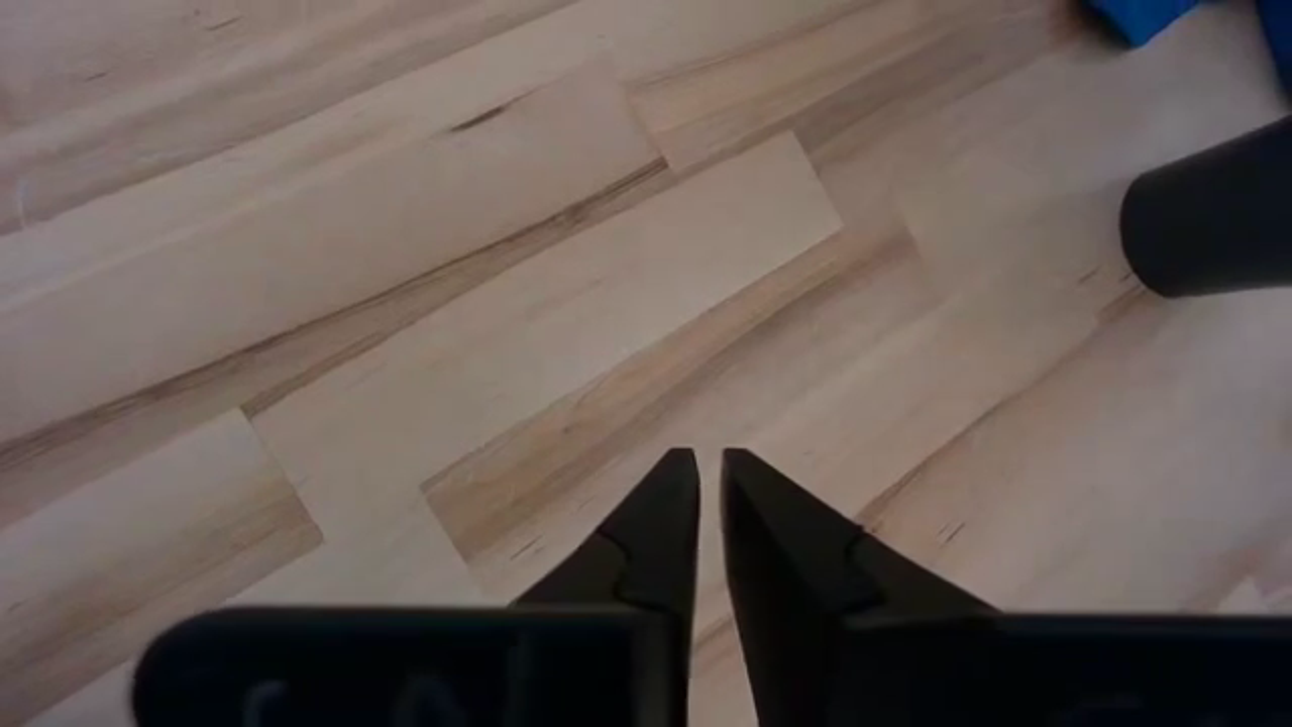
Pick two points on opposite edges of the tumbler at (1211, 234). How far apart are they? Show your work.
Actual span ~ 5.7 cm
Endpoints: (1202, 151), (1218, 292)
Span in pixels = sqrt((1218 - 1202)**2 + (292 - 151)**2) = 142 px
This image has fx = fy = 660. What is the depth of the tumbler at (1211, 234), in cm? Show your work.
Distance = focal length * actual span / span in pixels = 660 * 5.7 / 142 = 26.5 cm
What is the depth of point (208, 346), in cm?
18.7
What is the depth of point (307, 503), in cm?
19.4
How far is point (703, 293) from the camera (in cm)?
23.0
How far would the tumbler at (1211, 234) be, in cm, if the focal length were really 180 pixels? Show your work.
Distance = focal length * actual span / span in pixels = 180 * 5.7 / 142 = 7.2 cm
